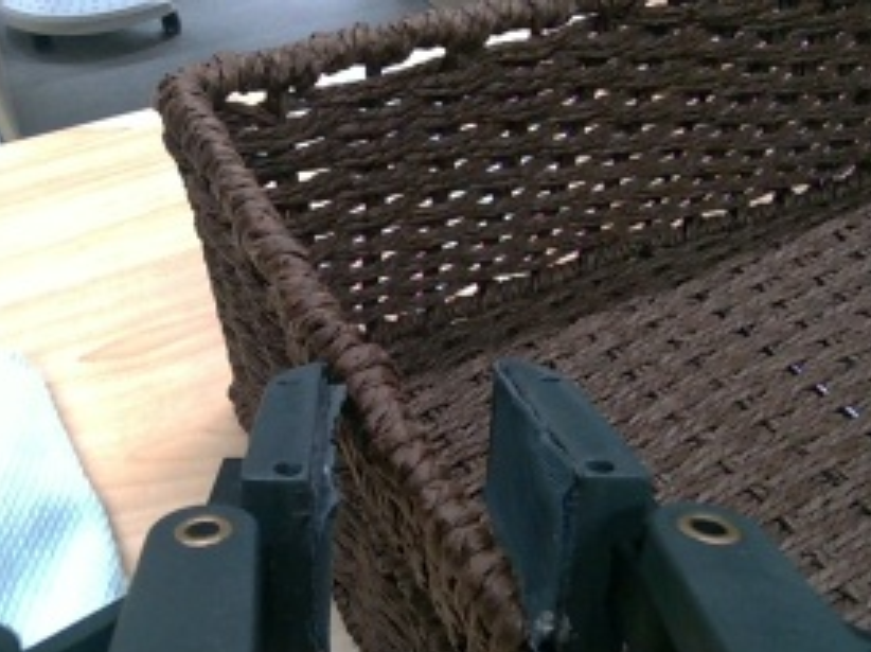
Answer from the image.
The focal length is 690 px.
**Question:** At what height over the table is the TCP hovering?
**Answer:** roughly 11.0 centimetres

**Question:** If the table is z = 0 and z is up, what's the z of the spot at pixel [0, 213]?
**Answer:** roughly 0.0 centimetres

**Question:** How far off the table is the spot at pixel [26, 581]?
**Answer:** roughly 2.2 centimetres

